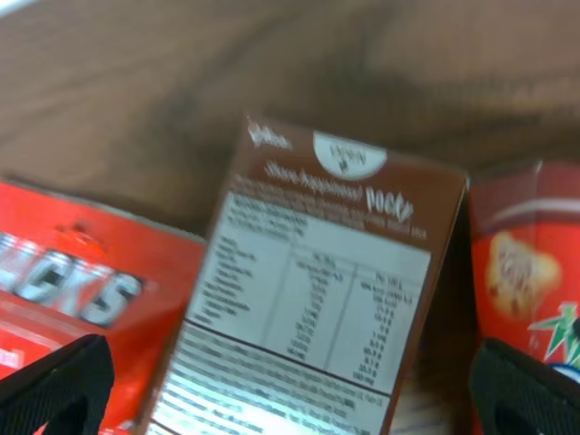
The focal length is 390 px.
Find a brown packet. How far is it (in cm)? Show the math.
Location: (337, 210)
Endpoints: (202, 270), (418, 337)
Apparent size = sqrt((418 - 202)^2 + (337 - 270)^2) = 226 px
Real size: about 7.4 cm
Depth = focal length * real size / apparent size = 390 * 7.4 / 226 = 12.8 cm
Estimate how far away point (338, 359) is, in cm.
12.3
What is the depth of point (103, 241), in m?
0.158
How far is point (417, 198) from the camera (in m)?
0.130
